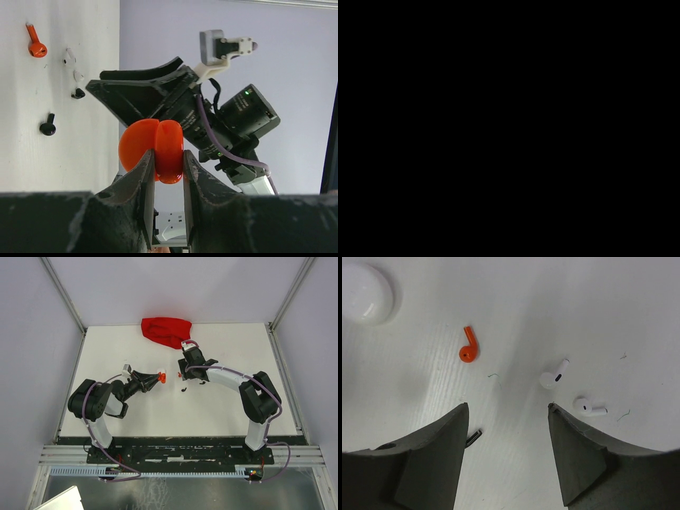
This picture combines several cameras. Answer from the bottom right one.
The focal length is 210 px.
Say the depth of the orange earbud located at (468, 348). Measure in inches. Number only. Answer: 7.2
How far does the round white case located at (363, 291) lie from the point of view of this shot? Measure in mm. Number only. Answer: 165
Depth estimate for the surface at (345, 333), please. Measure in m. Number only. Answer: 0.189
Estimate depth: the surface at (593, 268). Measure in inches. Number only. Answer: 7.0
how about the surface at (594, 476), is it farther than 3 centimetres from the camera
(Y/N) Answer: Y
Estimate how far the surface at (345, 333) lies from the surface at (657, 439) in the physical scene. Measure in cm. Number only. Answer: 32.1
